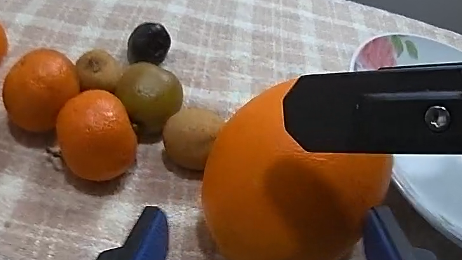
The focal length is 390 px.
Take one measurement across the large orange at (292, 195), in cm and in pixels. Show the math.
Physical size ≈ 5.9 cm
Edges: (217, 136), (354, 244)
Size in the image = sqrt((354 - 217)^2 + (244 - 136)^2) = 174 px
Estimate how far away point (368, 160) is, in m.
0.121
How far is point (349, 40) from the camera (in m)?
0.300
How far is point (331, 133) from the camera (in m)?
0.093
